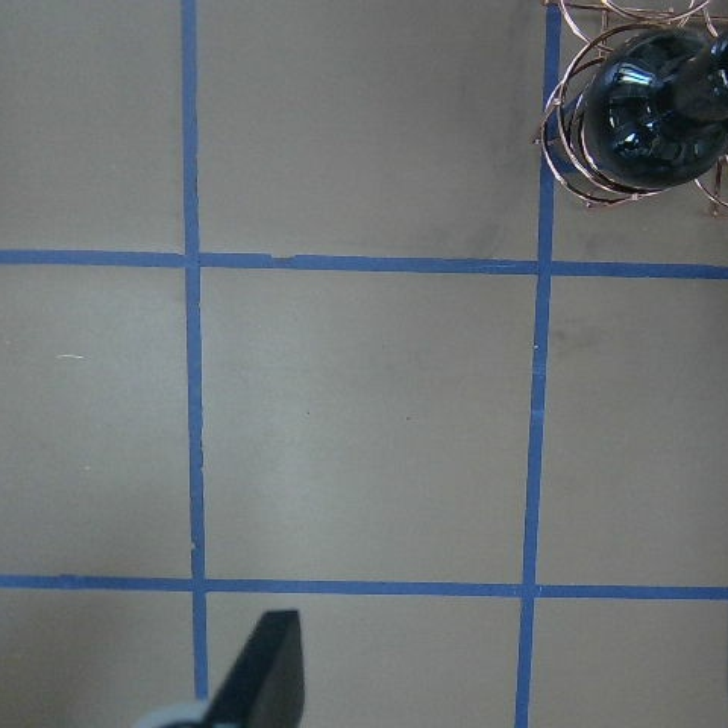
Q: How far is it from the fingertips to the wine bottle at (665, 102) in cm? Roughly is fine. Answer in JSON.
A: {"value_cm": 22}
